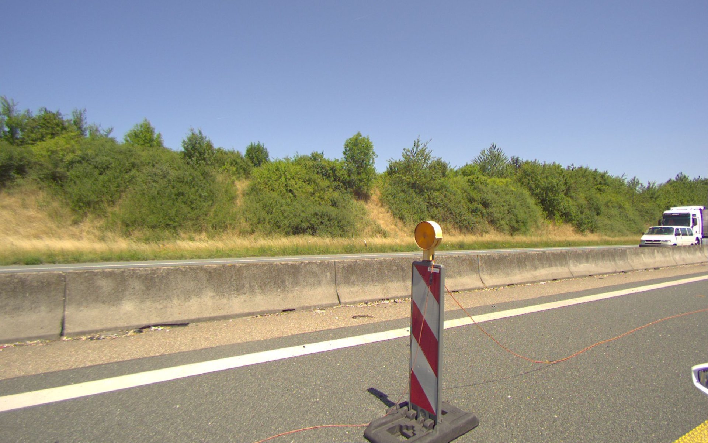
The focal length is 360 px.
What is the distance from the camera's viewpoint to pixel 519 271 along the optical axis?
974 cm

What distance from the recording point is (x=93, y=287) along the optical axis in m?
4.84

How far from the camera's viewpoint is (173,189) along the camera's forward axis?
25.5m

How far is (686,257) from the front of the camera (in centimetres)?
1615

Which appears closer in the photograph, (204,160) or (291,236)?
(291,236)

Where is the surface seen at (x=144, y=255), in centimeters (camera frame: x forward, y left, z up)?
(1964, 1147, -162)

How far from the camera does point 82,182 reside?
23611mm

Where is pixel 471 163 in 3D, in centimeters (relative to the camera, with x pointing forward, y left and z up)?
(5640, -1775, 901)

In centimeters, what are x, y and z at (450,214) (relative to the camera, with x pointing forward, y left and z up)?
(3947, -1021, 100)

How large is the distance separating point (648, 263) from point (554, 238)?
29897 millimetres

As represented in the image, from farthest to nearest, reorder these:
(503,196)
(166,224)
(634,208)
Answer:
(634,208)
(503,196)
(166,224)

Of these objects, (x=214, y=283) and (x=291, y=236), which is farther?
(x=291, y=236)

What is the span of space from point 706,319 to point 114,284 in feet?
30.4

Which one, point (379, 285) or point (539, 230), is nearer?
point (379, 285)

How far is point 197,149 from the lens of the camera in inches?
1171

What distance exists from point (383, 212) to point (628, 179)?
58856 mm

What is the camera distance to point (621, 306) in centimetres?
683

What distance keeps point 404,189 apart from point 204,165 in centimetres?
2098

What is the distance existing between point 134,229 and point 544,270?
891 inches

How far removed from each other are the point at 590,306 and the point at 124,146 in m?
30.7

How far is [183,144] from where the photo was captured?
28811mm

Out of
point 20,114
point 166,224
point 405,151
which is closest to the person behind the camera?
point 166,224

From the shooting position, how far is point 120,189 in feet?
83.7
